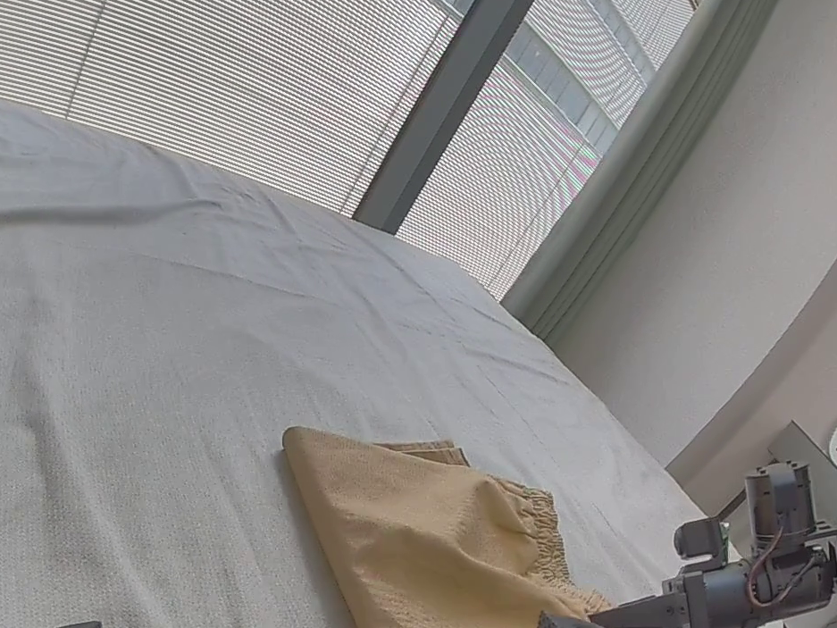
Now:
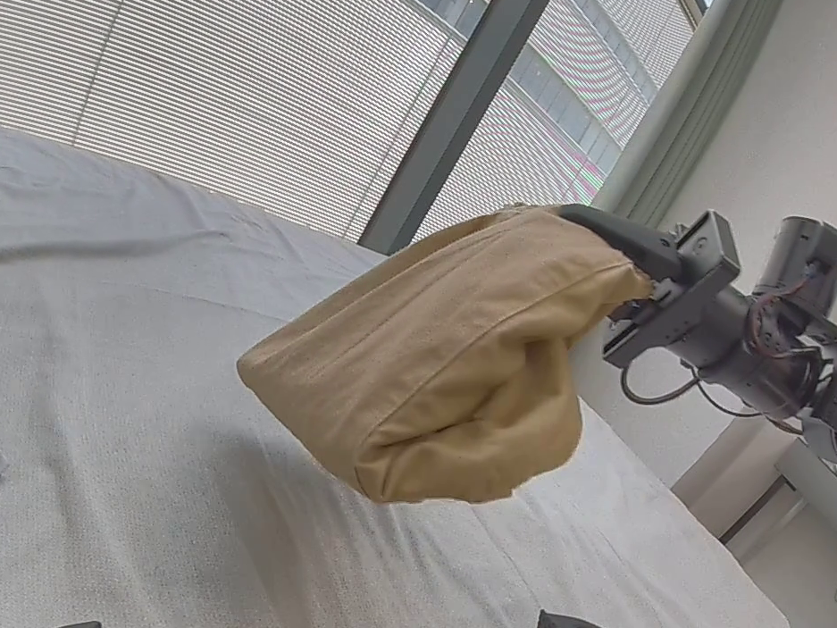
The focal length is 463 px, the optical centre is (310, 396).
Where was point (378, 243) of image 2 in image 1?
[372, 218]
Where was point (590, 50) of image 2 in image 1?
[589, 31]
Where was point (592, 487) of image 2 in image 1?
[587, 462]
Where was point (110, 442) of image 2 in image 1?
[93, 404]
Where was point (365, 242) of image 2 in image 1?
[360, 217]
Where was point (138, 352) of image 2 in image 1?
[124, 316]
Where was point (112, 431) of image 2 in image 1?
[95, 393]
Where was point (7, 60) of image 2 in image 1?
out of view
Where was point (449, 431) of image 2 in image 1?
moved
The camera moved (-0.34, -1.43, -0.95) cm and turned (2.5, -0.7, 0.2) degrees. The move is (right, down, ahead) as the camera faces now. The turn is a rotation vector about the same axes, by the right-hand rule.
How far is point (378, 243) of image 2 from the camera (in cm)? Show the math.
Match in image 1: (372, 218)
Lens distortion: small
With the camera's turn undone = (372, 218) rotated by (-2.5, 0.7, -0.2) degrees = (376, 240)
Shift in y = 240 - 243 = -3 px, too small to triangulate
Depth by eye ≈ 146.6 cm
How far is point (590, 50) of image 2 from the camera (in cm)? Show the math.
Match in image 1: (589, 31)
Lens distortion: too large to triangulate
Depth by eye ≈ 121.5 cm
